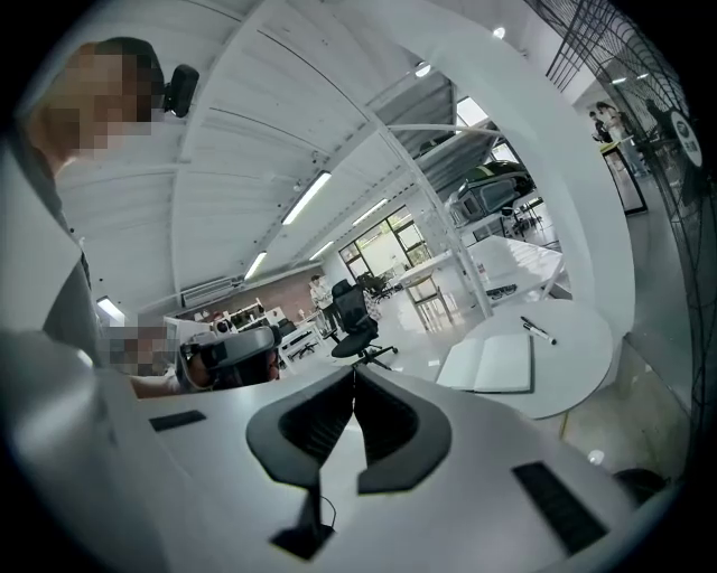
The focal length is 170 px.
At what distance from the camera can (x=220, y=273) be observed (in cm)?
364.5

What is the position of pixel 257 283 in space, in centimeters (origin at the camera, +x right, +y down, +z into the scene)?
(-287.9, 0.0, 445.1)

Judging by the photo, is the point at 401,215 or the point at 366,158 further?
the point at 401,215

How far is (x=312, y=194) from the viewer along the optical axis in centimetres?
239.9

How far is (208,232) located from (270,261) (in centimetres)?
237.7

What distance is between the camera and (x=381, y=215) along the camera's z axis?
446.6 centimetres

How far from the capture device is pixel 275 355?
20.5 centimetres

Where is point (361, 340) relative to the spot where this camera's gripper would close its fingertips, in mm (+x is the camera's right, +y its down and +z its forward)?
(50, 568, 1672)

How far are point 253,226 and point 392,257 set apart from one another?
133.03 inches

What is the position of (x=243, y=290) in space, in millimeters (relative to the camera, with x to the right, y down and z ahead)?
(-3237, 192, 4295)

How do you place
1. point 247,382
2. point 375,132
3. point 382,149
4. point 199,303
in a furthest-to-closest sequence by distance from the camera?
point 199,303
point 382,149
point 375,132
point 247,382

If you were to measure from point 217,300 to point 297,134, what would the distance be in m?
4.415

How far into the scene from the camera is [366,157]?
274.5 centimetres

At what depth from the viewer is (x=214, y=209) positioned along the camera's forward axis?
1938mm

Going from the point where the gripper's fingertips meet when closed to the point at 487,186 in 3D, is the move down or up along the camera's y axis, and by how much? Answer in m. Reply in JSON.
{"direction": "up", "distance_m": 0.513}

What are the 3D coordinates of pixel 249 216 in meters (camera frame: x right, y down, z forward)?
(-1.904, -1.187, 2.575)

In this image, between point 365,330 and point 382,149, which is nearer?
point 365,330

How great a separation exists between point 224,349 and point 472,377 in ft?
1.845

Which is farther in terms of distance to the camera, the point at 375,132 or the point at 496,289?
the point at 375,132

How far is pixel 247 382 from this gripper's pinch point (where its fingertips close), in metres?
0.174

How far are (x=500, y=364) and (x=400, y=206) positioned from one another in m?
4.689

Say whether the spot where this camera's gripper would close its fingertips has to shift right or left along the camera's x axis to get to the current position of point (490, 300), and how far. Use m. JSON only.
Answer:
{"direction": "right", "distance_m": 0.733}

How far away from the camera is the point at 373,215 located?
14.797ft

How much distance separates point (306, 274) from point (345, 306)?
3323mm

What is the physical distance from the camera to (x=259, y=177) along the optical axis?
6.378ft

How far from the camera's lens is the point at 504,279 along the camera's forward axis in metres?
0.868

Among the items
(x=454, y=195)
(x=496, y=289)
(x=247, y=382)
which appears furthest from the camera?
(x=454, y=195)
